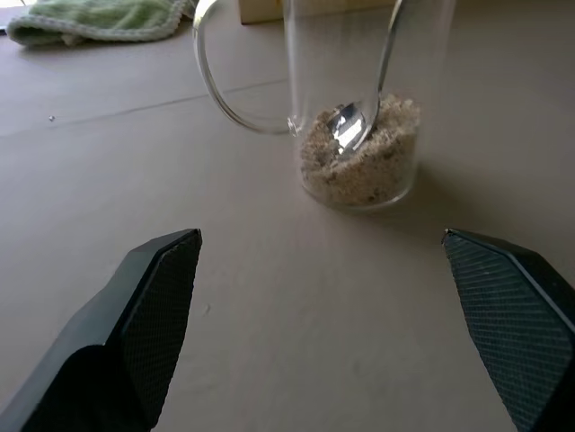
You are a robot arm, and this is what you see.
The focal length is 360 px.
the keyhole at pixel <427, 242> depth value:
keyhole not visible
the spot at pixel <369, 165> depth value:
0.17 m
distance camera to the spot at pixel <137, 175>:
0.22 m
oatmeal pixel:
<359, 167>
